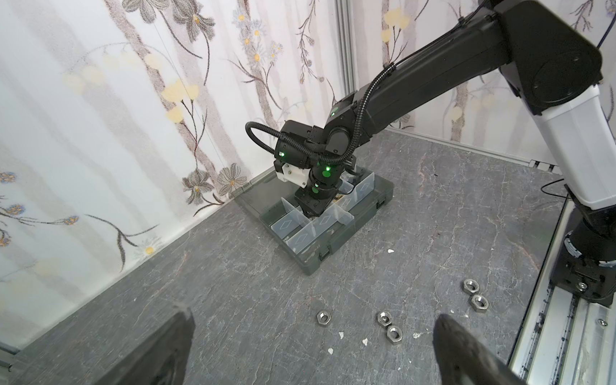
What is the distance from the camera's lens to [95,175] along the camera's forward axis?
55.4 centimetres

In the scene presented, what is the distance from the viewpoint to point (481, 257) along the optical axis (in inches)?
18.56

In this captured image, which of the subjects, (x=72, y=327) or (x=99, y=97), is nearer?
(x=99, y=97)

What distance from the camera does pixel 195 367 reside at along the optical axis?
438 millimetres

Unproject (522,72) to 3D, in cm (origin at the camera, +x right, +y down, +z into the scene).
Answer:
(21.8, -11.4, 23.5)

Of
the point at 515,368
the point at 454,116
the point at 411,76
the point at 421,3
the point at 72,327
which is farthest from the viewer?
the point at 454,116

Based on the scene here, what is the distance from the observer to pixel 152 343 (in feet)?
0.242

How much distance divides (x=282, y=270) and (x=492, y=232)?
1.502 feet

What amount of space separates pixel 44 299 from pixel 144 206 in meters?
0.267

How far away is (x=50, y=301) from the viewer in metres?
0.574

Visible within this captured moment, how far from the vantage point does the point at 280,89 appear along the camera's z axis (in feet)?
2.668

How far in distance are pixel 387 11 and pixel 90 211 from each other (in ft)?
3.216

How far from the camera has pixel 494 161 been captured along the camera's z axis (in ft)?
2.134

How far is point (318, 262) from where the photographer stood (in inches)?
20.69

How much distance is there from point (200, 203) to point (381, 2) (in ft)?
2.722

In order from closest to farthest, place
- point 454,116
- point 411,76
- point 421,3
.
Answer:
point 411,76 < point 421,3 < point 454,116

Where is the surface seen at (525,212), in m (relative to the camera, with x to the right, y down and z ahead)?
(0.478, 0.041, 0.519)

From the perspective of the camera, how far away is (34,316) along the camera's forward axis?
56.3 cm

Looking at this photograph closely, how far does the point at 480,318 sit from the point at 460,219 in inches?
8.14

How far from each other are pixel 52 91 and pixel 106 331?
467 millimetres

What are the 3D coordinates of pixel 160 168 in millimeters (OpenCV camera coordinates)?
(-392, -61, 643)

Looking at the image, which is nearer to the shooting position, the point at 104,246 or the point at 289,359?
the point at 289,359

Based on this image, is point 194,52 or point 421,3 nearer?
point 194,52
